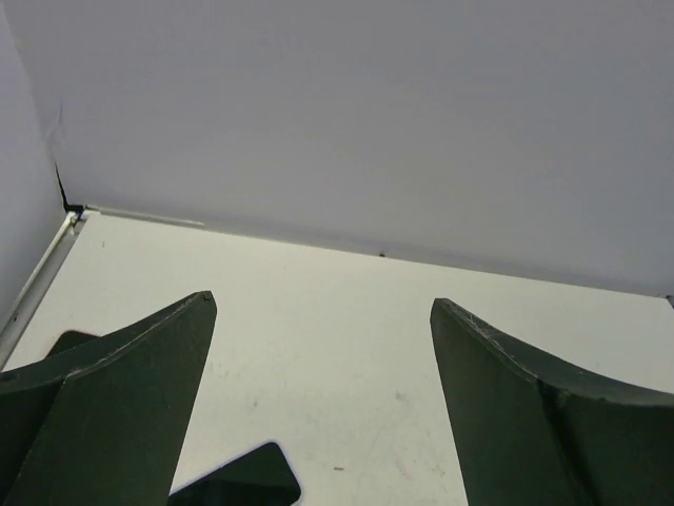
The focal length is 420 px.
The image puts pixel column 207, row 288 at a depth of 60.5 centimeters.
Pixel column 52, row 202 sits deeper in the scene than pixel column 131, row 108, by 9.4 centimeters.
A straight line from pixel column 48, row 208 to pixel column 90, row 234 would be 7.1 centimeters long.
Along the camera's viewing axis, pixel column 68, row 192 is 63.0 centimeters out.
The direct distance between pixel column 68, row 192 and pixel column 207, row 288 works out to 26.8 centimeters.
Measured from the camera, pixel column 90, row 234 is 62.1 centimeters away.
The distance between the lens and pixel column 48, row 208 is 61.6 centimeters.
